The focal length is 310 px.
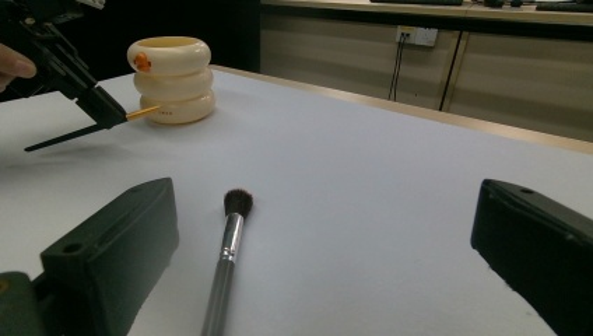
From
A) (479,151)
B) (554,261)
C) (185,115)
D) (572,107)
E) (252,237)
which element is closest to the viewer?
(554,261)

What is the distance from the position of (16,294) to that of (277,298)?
157mm

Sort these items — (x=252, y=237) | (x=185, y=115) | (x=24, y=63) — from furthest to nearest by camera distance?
(x=185, y=115) > (x=24, y=63) > (x=252, y=237)

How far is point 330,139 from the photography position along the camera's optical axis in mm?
379

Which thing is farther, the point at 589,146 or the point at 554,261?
the point at 589,146

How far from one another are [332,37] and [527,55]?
859 millimetres

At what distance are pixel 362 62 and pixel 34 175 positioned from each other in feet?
4.828

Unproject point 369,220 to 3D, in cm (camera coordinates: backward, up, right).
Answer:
(-25.3, -4.4, 6.1)

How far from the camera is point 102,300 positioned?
0.057m

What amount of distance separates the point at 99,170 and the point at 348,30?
1.458m

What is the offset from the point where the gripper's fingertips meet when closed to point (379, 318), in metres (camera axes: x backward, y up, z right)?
(-0.067, -0.083, 0.041)

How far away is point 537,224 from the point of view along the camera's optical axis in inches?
2.60

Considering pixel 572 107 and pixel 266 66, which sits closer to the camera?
pixel 572 107

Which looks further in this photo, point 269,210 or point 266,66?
point 266,66

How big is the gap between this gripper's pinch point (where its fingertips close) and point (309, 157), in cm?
22.9

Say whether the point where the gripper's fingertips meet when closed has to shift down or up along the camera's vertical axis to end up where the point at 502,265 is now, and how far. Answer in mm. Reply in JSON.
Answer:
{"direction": "down", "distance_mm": 19}

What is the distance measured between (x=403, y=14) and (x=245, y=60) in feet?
2.442

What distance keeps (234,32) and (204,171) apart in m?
1.205

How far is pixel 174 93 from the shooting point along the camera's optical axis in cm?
38.0

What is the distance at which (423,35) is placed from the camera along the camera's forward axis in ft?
4.362

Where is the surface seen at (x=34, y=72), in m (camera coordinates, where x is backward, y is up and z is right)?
(-0.262, 0.083, -0.228)

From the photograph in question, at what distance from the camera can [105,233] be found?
59mm

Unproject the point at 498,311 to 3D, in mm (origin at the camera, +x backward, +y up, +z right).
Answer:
(-183, -87, 123)

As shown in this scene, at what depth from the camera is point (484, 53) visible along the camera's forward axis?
4.208ft

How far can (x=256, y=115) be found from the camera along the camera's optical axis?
439 millimetres

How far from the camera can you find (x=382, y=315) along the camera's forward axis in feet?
0.594

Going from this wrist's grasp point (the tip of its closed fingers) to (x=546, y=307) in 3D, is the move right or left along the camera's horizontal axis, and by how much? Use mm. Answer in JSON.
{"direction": "right", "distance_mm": 47}
